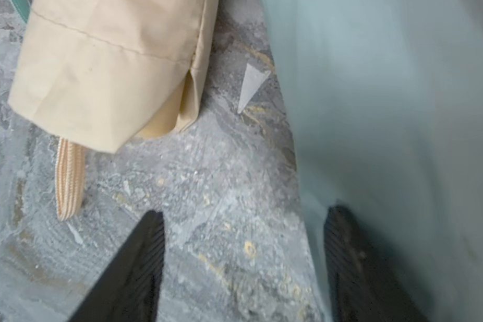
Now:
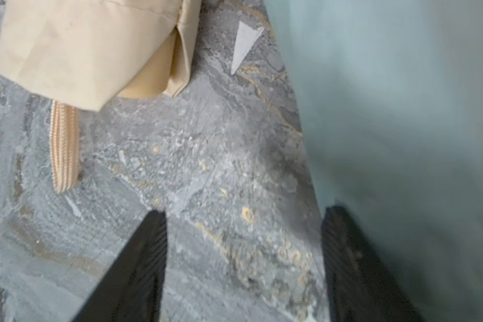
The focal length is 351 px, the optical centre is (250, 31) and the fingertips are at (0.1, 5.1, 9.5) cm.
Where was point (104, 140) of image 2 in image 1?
[109, 169]
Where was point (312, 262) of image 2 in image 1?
[311, 296]
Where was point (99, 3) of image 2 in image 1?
[119, 52]
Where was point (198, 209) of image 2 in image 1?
[202, 241]
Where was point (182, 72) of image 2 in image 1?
[191, 110]
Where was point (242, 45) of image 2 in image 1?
[249, 86]
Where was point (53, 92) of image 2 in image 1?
[69, 134]
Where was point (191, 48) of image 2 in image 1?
[200, 88]
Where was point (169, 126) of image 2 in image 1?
[175, 160]
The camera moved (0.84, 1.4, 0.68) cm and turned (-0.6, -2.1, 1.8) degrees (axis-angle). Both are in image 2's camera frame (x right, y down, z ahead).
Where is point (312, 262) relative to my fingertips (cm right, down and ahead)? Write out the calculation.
Match in image 1: (311, 296)
Lens distortion: small, but non-square pixels can throw off triangulation
Depth by eye ≈ 12.2 cm
Right of the camera ≈ 2.2 cm
Down from the camera ≈ 7.5 cm
Offset = (right, down, depth) − fingertips = (2.2, 7.5, 12.2) − (0.1, 5.1, 9.5) = (2.1, 2.4, 2.7) cm
Between the fingers? no
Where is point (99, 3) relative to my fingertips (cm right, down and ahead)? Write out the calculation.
Match in image 1: (119, 52)
Lens distortion: small, but non-square pixels can throw off triangulation
Depth by eye ≈ 10.6 cm
Right of the camera = (x − centre x) × depth / focal length = (99 − 250) × 10.6 / 351 = -4.6 cm
Down from the camera = (y − centre y) × depth / focal length = (3 − 31) × 10.6 / 351 = -0.8 cm
Offset = (right, down, depth) − fingertips = (-4.6, -0.8, 10.6) − (0.1, 5.1, 9.5) = (-4.7, -5.9, 1.1) cm
Between the fingers? no
